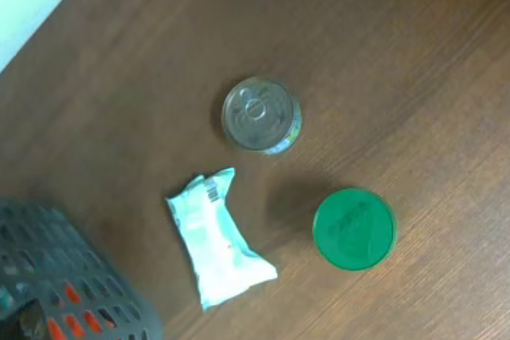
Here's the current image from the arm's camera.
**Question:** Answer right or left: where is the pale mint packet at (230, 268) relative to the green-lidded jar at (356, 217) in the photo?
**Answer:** left

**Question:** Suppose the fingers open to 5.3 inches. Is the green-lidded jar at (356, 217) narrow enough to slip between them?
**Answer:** Yes

